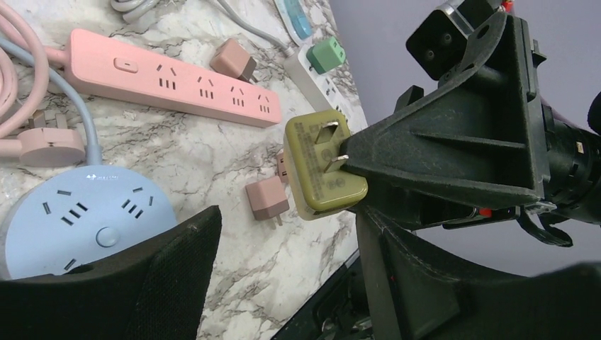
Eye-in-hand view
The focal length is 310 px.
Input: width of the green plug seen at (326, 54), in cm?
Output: ~5.2cm
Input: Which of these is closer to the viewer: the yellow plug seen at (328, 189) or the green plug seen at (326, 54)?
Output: the yellow plug
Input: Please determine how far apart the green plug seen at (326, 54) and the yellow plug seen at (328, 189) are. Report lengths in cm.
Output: ~39.0cm
